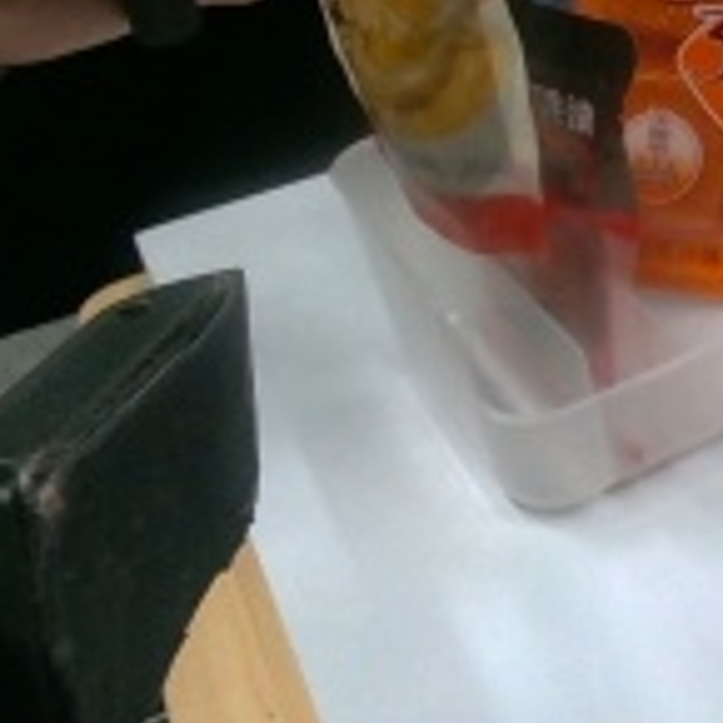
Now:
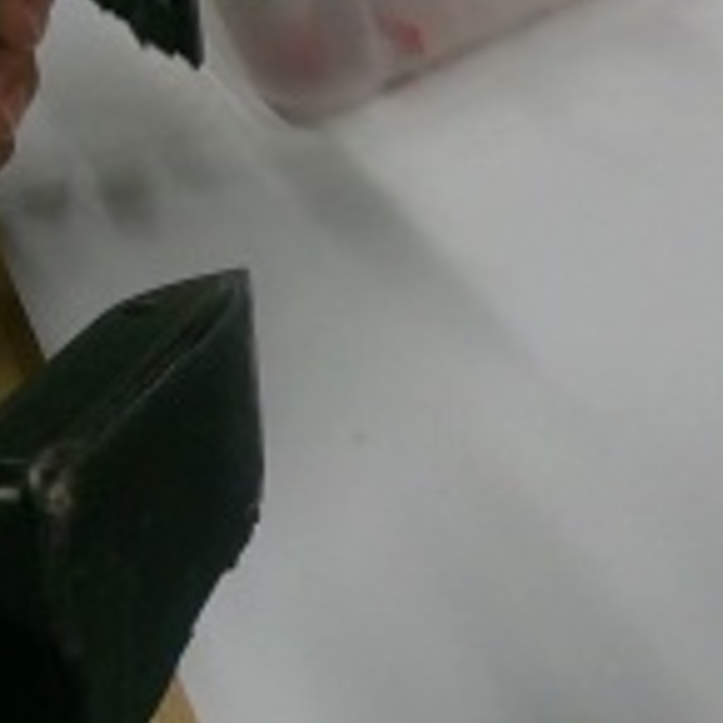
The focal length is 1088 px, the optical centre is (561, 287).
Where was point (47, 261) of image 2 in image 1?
[323, 634]
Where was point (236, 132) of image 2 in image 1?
[478, 518]
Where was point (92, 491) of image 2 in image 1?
on the gripper
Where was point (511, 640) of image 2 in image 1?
out of view
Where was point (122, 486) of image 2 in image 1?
on the gripper
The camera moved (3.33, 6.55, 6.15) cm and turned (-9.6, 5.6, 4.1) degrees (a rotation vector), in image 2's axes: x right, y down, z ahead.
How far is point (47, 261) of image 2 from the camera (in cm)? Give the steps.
In image 1: (323, 634)
Lens distortion: small
Without the rotation = (323, 634) rotated by (9.6, -5.6, -4.1) degrees = (239, 467)
Shift in y = 467 - 261 = 206 px
Pixels from centre = 467 - 287 = 180 px
Depth = (focal length * move down - pixels from centre * move ahead) / shift = (1088 * 6.55 - 180 * 6.15) / 206 = (7126.4 - 1107) / 206 = 6019.4 / 206 = 29.2 cm
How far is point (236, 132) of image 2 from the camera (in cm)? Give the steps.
In image 1: (478, 518)
Lens distortion: small
Without the rotation = (478, 518) rotated by (9.6, -5.6, -4.1) degrees = (383, 343)
Shift in y = 343 - 132 = 211 px
Pixels from centre = 343 - 287 = 56 px
Depth = (focal length * move down - pixels from centre * move ahead) / shift = (1088 * 6.55 - 56 * 6.15) / 211 = (7126.4 - 344.4) / 211 = 6782 / 211 = 32.1 cm
